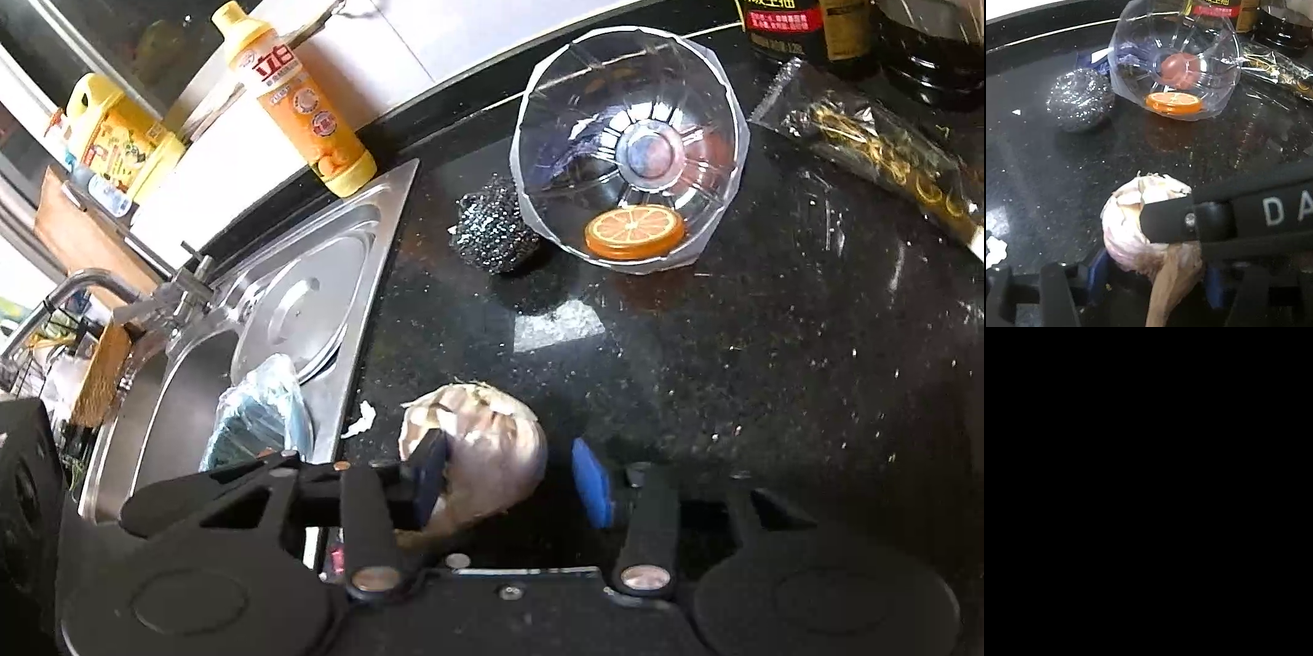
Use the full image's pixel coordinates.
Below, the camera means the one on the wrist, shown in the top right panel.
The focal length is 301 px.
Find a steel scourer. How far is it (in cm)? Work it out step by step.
Location: (1080, 105)
Edges: (1050, 113), (1110, 88)
Apparent size = √((1110 - 1050)² + (113 - 88)²) = 65 px
True size ≈ 5.0 cm
Depth = focal length · true size / apparent size = 301 · 5.0 / 65 = 23.2 cm
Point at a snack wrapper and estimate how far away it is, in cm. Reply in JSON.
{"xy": [1311, 80], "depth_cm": 27.3}
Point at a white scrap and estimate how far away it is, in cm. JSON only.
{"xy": [993, 247], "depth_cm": 17.1}
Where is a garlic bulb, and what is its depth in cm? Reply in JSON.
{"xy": [1122, 228], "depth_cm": 13.9}
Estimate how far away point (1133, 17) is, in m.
0.220
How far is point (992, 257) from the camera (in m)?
0.166
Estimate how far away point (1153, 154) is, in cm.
22.9
